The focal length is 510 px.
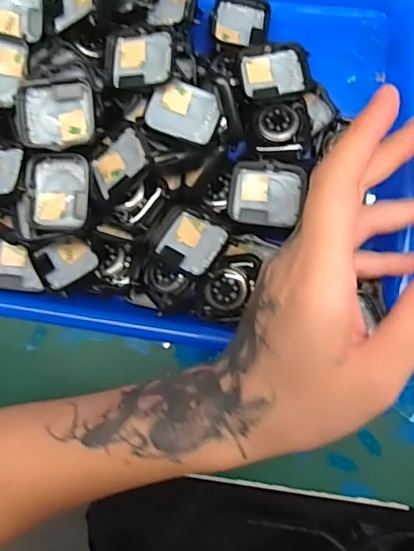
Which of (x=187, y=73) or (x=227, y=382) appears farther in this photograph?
(x=187, y=73)

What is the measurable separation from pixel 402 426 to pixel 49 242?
0.783 ft

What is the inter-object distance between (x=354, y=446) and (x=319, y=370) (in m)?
0.136

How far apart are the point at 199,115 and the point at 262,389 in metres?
0.156

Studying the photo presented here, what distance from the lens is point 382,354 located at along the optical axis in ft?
0.690

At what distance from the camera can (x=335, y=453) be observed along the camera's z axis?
1.046ft

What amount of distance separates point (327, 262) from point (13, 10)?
24.9cm

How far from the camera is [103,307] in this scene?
0.322 meters

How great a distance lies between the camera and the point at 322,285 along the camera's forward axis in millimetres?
200

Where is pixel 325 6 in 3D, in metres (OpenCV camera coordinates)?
(0.079, -0.181, 0.332)

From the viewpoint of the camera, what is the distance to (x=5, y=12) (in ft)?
0.946

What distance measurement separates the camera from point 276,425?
8.67 inches

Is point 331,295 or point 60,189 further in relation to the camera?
point 60,189

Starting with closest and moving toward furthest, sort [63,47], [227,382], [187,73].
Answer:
[227,382] → [63,47] → [187,73]

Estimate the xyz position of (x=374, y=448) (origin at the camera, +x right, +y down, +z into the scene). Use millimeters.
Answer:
(97, 100, 318)

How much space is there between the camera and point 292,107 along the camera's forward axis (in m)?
0.308

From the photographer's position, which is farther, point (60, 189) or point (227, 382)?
point (60, 189)

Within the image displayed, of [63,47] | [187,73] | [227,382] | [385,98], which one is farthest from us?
[187,73]

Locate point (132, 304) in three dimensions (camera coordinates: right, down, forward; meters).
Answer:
(-0.048, 0.017, 0.320)

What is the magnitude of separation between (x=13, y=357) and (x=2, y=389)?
2.7cm

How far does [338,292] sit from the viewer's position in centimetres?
20.0

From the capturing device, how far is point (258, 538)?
1.297 ft

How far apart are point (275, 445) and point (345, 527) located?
0.197 meters
